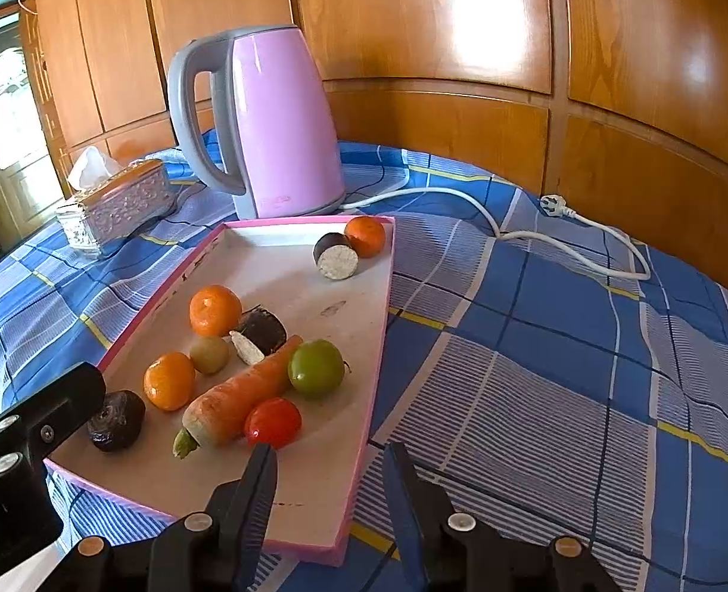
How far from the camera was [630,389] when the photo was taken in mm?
215

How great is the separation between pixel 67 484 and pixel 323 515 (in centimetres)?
17.6

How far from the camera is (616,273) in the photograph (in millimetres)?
291

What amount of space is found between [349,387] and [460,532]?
152mm

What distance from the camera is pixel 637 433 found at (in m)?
0.184

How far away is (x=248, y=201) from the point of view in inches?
15.65

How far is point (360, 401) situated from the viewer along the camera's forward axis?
207mm

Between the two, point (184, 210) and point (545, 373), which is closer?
point (545, 373)

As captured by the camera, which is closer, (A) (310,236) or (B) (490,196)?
(A) (310,236)

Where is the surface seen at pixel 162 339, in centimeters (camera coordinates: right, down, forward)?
(-15.7, 3.0, 25.4)

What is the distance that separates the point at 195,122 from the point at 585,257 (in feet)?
1.300

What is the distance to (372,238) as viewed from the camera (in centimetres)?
32.2

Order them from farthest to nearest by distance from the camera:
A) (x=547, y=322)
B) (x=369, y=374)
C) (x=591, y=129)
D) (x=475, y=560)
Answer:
1. (x=591, y=129)
2. (x=547, y=322)
3. (x=369, y=374)
4. (x=475, y=560)

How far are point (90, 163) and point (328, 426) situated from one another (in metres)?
0.524

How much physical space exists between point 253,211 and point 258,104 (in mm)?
128

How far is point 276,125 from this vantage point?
352mm

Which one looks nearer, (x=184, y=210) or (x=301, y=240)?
(x=301, y=240)

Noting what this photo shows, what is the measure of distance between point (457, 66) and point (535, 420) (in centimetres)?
44.8

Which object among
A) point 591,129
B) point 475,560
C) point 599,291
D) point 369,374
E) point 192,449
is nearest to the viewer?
point 475,560

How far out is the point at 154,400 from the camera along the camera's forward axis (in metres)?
0.189

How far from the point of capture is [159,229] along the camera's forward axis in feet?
1.572

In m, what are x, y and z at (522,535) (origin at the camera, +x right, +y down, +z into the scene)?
(0.082, 0.112, 0.139)

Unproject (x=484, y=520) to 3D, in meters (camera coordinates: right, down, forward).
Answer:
(0.062, 0.106, 0.148)
